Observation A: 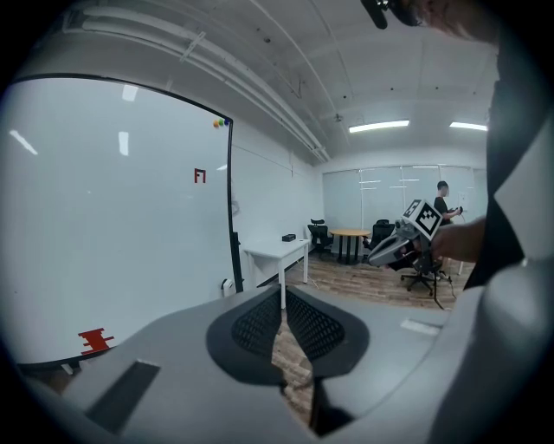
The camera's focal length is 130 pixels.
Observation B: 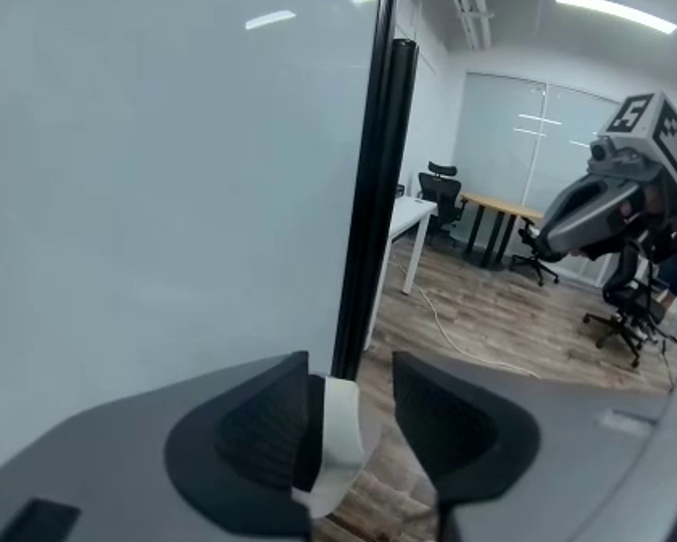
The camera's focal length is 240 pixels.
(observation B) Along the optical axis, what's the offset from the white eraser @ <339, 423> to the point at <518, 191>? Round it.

~2.5 m

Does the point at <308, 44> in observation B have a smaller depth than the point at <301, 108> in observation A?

yes

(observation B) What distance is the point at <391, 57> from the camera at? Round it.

~0.1 m

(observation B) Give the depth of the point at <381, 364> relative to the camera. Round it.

~1.4 m

